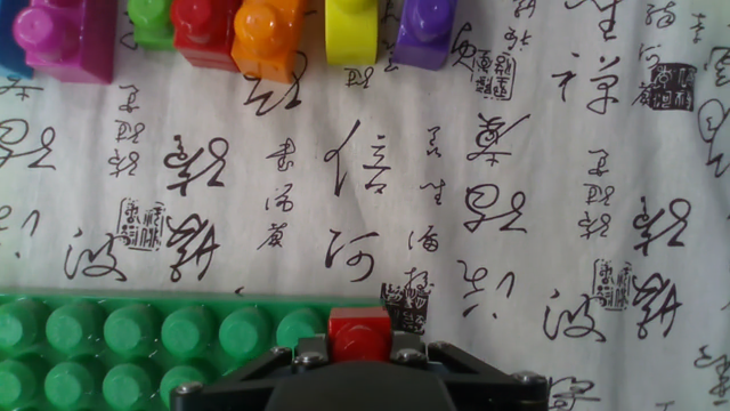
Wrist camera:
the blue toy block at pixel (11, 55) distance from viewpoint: 30.2 cm
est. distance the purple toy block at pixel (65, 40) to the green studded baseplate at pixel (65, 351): 17.0 cm
